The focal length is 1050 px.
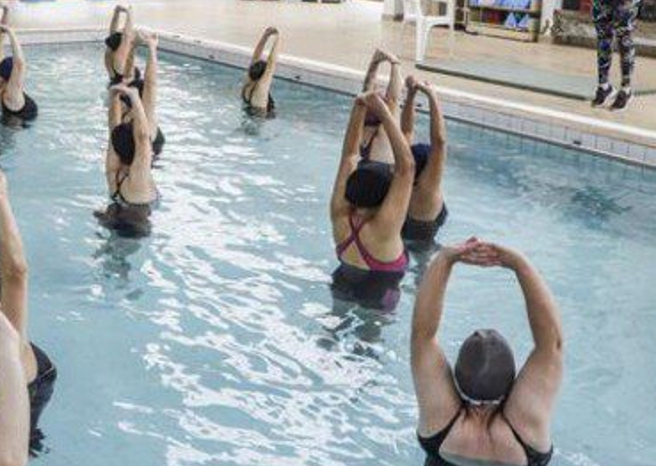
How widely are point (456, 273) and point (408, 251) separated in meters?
0.30

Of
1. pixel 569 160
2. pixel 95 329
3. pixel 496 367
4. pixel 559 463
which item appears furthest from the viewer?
pixel 569 160

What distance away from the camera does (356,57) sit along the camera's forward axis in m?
12.2

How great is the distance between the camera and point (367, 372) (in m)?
4.74

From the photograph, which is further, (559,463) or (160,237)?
(160,237)

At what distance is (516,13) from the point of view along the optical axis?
1501 cm

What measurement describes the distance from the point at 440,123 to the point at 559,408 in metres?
1.58

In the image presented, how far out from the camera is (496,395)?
3.22m

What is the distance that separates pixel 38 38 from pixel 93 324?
963 centimetres

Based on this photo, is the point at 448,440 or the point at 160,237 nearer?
the point at 448,440

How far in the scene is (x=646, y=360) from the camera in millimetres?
5063

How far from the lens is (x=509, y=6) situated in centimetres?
1497

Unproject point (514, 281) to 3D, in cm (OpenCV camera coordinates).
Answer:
(102, 27, 596)

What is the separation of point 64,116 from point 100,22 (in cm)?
621

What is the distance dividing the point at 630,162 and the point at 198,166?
3.26m

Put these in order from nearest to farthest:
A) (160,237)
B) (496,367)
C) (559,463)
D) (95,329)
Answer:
(496,367) → (559,463) → (95,329) → (160,237)

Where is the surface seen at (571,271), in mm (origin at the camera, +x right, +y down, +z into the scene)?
(1399, 217, 6295)

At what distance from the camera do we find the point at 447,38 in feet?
47.5

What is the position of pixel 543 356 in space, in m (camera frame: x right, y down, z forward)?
(0.61, 0.35, 3.10)

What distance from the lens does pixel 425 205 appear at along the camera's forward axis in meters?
6.11

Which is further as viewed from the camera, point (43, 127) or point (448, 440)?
point (43, 127)

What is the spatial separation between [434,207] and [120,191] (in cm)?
189

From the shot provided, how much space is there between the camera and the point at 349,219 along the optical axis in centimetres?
504
